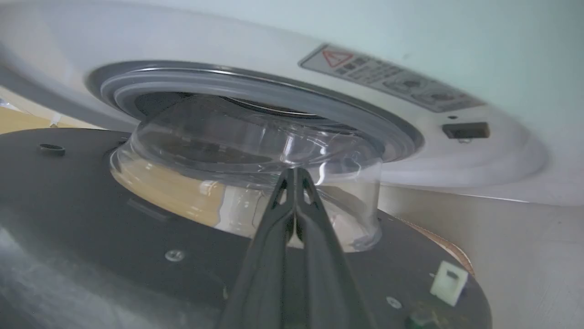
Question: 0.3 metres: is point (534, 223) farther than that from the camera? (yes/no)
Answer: Yes

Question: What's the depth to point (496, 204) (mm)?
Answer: 456

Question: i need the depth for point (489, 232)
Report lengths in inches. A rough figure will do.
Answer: 18

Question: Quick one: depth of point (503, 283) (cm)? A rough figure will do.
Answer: 42

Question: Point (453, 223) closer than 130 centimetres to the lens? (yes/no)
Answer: Yes

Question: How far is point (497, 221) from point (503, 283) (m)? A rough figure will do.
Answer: 0.12

